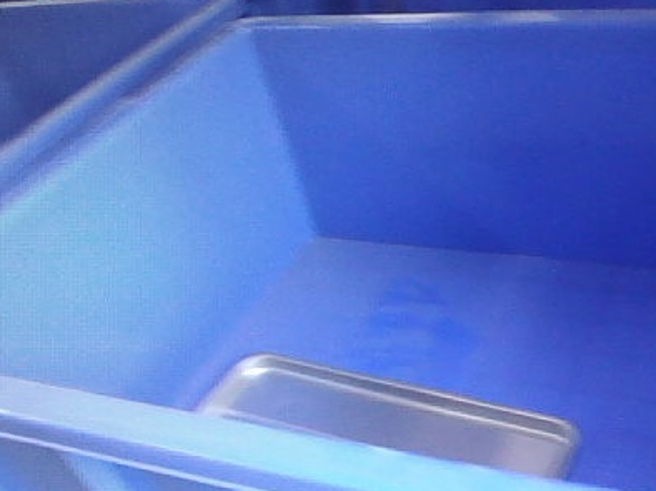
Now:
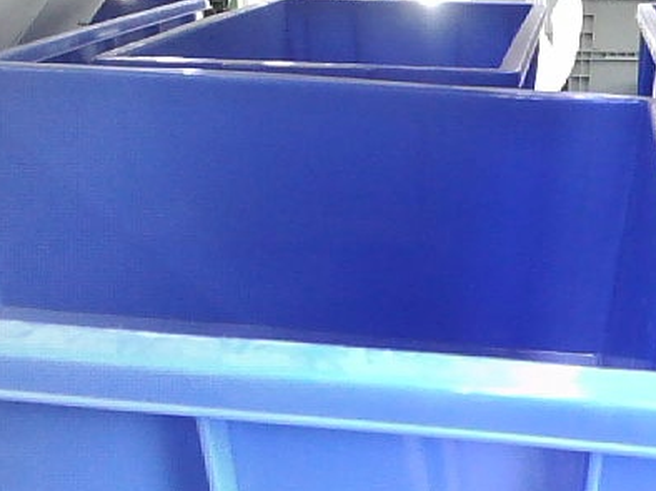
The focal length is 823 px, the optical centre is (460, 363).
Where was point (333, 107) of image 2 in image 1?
[626, 44]
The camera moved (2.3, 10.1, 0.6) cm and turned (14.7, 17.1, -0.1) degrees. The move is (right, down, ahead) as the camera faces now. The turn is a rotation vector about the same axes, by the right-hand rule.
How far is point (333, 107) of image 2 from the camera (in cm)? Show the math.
In image 1: (626, 44)
Lens distortion: small
Without the rotation = (626, 44) rotated by (-14.7, -17.1, 0.1) degrees = (374, 274)
Parallax in y = 274 - 107 = 167 px
Pixels from centre = 274 - 363 = -89 px
Depth = (focal length · move down - pixels from centre · move ahead) / parallax = (823 · 10.1 - (-89) · 0.6) / 167 = (8312.3 - (-53.4)) / 167 = 8365.7 / 167 = 50.1 cm
